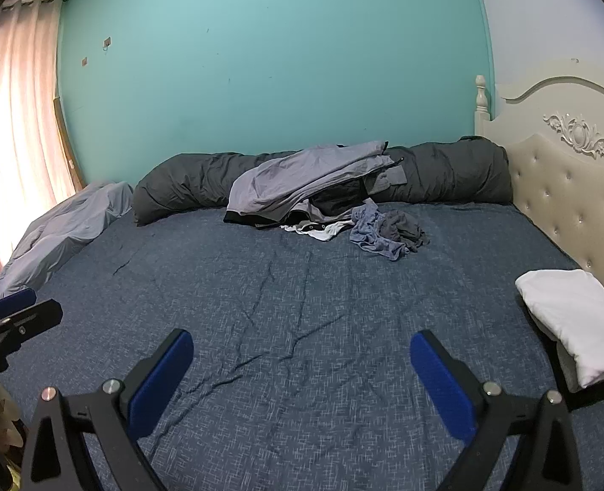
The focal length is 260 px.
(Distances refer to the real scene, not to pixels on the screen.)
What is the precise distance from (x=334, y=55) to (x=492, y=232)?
105.7cm

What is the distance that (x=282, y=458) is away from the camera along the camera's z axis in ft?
0.961

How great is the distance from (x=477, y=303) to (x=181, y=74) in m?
1.677

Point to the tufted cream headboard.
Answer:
(578, 204)

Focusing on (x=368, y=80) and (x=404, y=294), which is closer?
(x=404, y=294)

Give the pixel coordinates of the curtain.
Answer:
(10, 136)

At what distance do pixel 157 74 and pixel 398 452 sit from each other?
6.114 ft

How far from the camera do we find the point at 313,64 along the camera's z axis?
41.81 inches

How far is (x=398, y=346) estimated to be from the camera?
45.3 centimetres

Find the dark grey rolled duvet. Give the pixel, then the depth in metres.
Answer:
(188, 187), 1.061 metres

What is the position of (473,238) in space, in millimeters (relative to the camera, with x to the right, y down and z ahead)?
(556, -30, 715)

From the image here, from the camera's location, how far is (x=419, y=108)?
1.089 meters

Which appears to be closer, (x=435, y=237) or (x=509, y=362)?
(x=509, y=362)

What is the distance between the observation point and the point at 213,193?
1071 mm

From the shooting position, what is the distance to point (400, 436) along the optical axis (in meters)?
0.293

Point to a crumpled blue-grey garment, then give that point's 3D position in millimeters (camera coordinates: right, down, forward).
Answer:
(381, 231), at (233, -42, 743)

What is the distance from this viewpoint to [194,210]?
3.657 ft

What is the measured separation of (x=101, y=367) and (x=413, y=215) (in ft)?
3.500

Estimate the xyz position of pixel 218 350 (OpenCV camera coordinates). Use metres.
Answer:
(-0.173, 0.215, 0.489)

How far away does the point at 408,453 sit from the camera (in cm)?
26.1

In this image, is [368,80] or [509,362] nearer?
[509,362]
